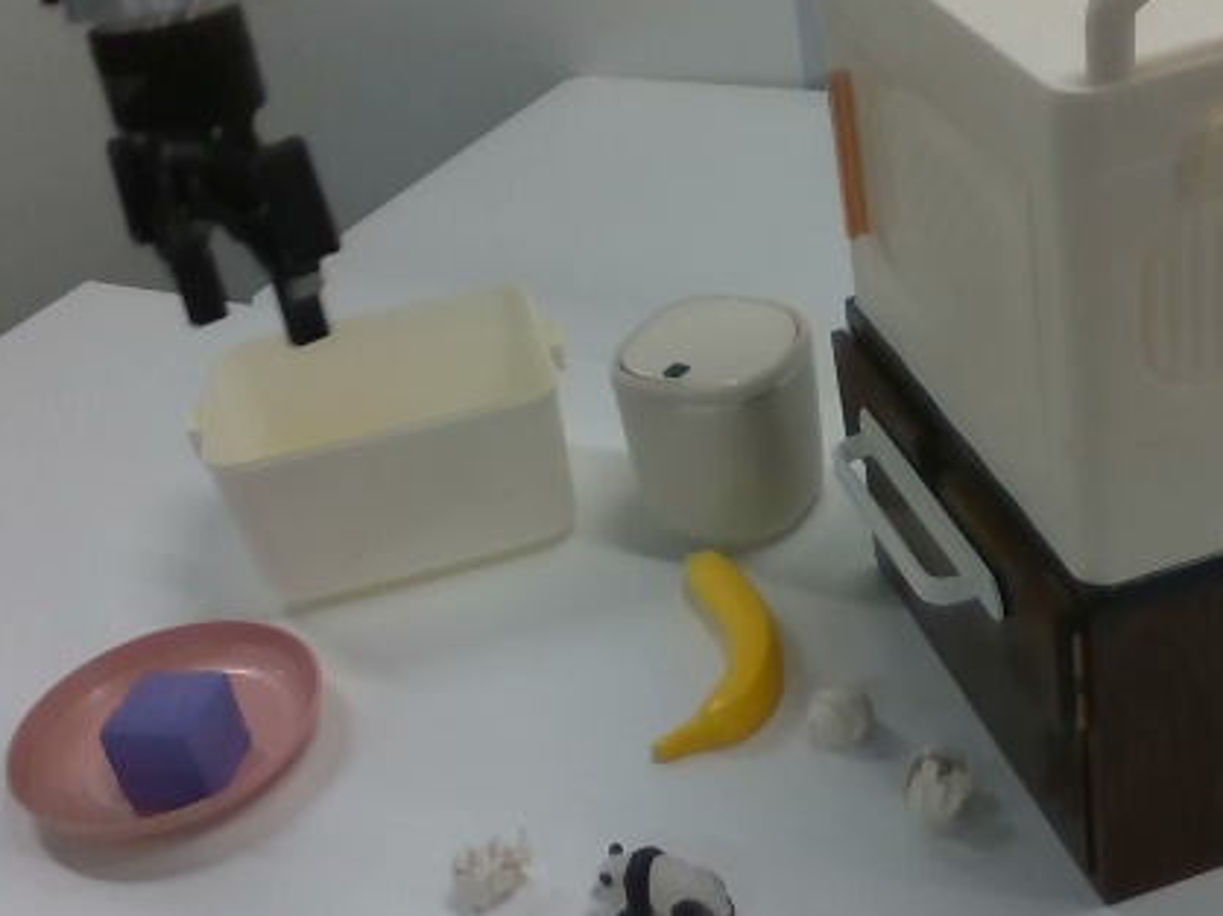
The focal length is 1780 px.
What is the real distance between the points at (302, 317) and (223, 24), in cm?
14.4
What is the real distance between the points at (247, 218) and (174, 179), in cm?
4.9
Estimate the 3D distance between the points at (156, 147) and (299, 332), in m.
0.120
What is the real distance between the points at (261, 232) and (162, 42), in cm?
9.9
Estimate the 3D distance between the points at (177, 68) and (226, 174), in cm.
5.5
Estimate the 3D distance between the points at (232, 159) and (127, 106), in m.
0.054
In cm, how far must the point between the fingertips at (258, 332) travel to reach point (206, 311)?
4.4
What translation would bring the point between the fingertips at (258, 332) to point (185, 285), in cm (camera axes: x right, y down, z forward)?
-4.2, -2.6, 1.1
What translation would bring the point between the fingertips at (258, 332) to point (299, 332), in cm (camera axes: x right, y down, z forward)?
3.2, 0.3, -3.9
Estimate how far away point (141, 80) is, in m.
0.837
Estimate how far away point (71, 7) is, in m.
0.828
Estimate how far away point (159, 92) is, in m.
0.839
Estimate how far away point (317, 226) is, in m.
0.866
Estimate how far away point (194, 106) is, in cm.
84.5
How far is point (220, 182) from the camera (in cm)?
87.0
